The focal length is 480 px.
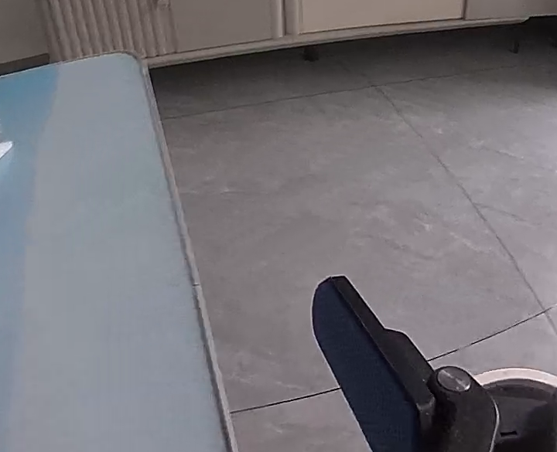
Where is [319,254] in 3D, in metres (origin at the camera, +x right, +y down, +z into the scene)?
(0.077, 0.053, 0.873)

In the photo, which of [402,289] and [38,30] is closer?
[402,289]

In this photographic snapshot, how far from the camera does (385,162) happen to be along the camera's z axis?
3.481 feet

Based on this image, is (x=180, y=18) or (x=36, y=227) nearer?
(x=36, y=227)

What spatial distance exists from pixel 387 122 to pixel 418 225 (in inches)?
13.93

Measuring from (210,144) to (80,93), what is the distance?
0.725 meters

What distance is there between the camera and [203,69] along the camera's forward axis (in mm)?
1370

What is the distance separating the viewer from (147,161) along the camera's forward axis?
12.47 inches

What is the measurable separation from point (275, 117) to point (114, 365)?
1.038 metres

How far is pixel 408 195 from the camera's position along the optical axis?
0.987 m

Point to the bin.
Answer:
[528, 389]

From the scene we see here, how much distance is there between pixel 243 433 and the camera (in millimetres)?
633

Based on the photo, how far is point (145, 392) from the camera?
0.663ft

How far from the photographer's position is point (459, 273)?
0.843 metres

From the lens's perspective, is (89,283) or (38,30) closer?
(89,283)

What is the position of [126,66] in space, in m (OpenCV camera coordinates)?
(-0.141, -0.151, 0.416)

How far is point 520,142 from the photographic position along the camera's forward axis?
1122 mm

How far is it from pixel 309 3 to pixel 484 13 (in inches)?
24.49
